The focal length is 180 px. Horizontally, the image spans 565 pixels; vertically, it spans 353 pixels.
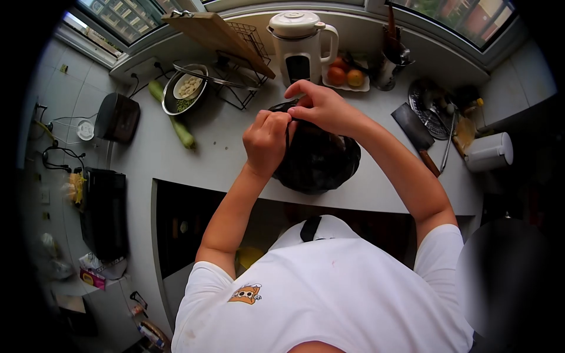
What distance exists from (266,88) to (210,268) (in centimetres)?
61.3

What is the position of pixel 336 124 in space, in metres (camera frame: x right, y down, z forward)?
(0.062, -0.072, 0.247)

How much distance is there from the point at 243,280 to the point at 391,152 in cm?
31.2

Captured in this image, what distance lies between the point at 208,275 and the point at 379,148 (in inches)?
13.69

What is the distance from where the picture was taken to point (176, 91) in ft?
2.037

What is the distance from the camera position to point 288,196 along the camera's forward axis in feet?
1.850

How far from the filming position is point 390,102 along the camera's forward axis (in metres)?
0.581

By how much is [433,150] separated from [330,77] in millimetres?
488

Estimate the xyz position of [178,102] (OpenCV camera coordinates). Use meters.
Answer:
(-0.533, -0.337, 0.669)

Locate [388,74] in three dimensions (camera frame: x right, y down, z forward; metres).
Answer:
(0.337, -0.360, 0.506)

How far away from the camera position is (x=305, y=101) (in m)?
0.298

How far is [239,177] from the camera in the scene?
0.336 meters

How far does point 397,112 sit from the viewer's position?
573 mm

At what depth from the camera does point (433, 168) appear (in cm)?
52.5

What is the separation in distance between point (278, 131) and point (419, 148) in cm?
57.1

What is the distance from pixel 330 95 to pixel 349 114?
1.66 inches

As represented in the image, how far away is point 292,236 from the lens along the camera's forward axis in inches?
16.20

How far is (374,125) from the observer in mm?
240
